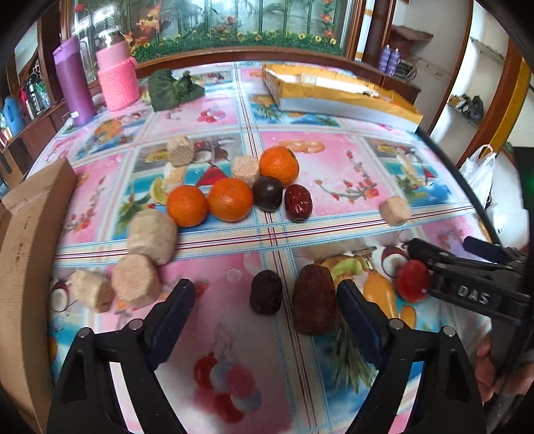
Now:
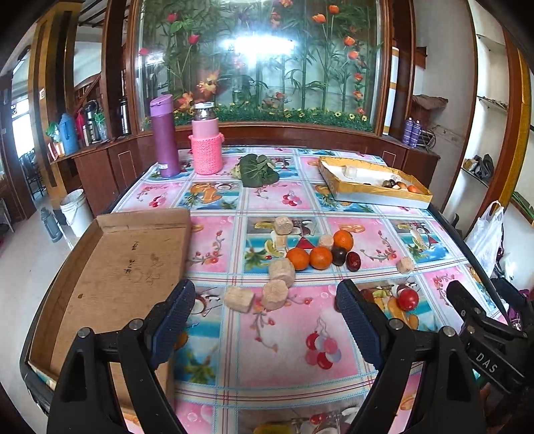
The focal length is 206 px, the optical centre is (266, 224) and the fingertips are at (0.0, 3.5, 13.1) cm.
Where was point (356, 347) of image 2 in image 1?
[295, 380]
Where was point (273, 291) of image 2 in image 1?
[127, 278]
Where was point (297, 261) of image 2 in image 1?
[181, 211]
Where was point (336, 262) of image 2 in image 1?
[263, 206]
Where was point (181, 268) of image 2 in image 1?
[38, 250]
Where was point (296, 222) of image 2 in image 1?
[207, 143]
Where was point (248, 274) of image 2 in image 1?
[117, 240]
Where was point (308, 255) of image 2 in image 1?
[203, 197]
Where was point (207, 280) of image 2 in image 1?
[73, 257]
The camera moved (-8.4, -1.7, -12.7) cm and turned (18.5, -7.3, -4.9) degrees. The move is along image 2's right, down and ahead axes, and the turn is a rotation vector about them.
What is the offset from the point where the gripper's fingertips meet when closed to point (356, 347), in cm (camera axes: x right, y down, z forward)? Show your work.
Same point in image 1: (295, 380)
Lens distortion: large, but it mostly cancels out here
Without the rotation = (295, 380) rotated by (-18.5, 7.3, 4.9) degrees = (317, 538)
Shift in y = 538 - 347 = 191 px
Pixels from centre = 538 - 224 = 314 px
Depth = (focal length · move down - pixels from centre · move ahead) / shift = (206 · (-1.7) - 314 · (-12.7)) / 191 = (-350.2 - (-3987.8)) / 191 = 3637.6 / 191 = 19.0 cm
Right of the camera ≈ 10.4 cm
Down from the camera ≈ 14.2 cm
Offset = (right, down, depth) - fingertips = (10.4, 14.2, 19.0) - (0.0, 3.5, 13.1) = (10.4, 10.7, 5.9) cm
Between the fingers? no
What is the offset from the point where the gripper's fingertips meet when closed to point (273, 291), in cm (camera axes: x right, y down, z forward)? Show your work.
Same point in image 1: (127, 278)
Lens distortion: too large to triangulate
Depth by eye ≈ 22.2 cm
Right of the camera ≈ 0.8 cm
Down from the camera ≈ 7.5 cm
Offset = (right, down, depth) - fingertips = (0.8, 7.5, 22.2) - (0.0, 3.5, 13.1) = (0.8, 4.0, 9.1) cm
Between the fingers? no
